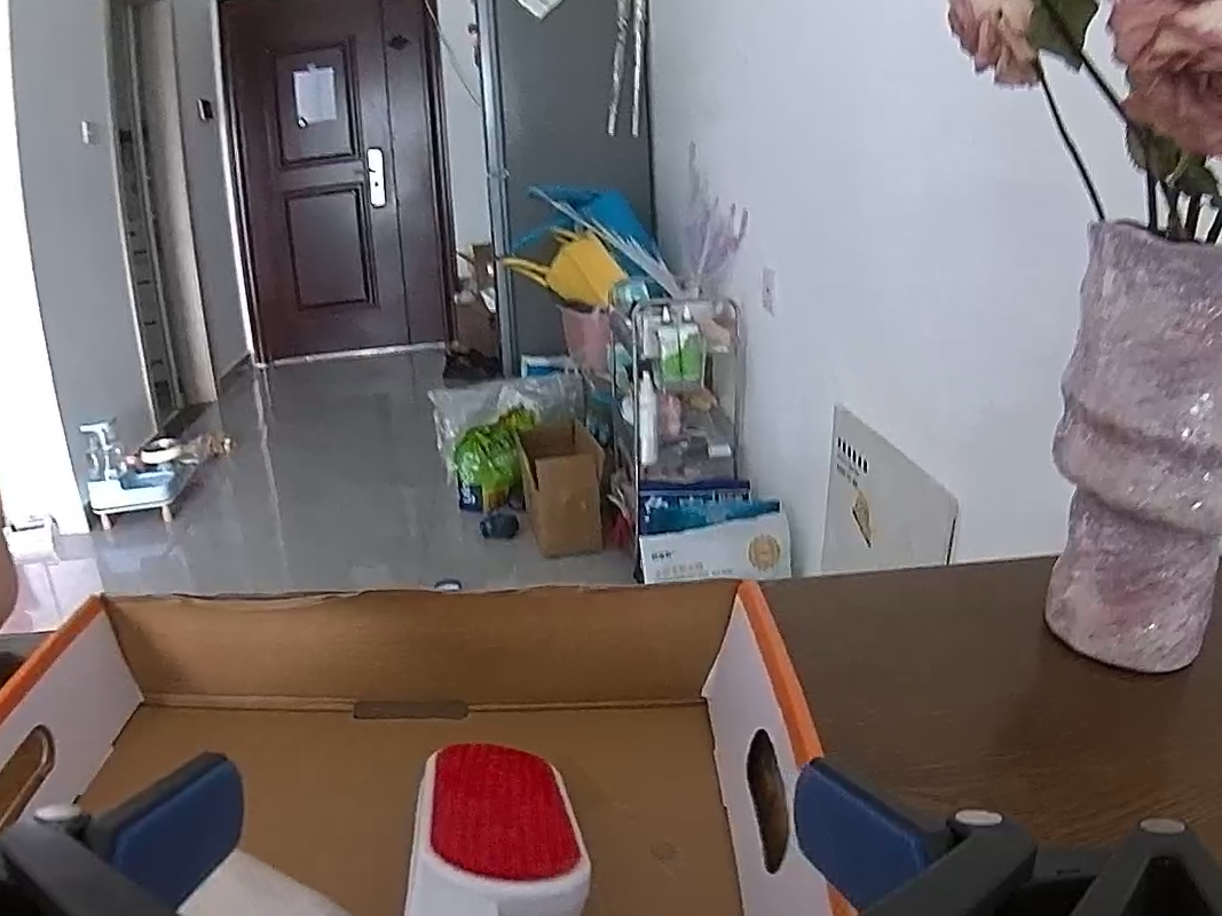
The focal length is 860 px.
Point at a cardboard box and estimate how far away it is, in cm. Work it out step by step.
Position in the image: (560, 466)
Edges: (524, 492), (602, 487)
Size in the image = sqrt((602 - 524)^2 + (492 - 487)^2) = 78 px
True size ≈ 20.1 cm
Distance from the camera = focal length * true size / size in the image = 860 * 20.1 / 78 = 221.6 cm
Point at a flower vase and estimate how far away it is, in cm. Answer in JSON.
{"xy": [1171, 384], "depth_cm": 32.0}
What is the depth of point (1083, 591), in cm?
40.6
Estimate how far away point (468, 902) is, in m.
0.223
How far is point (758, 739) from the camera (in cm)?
31.9
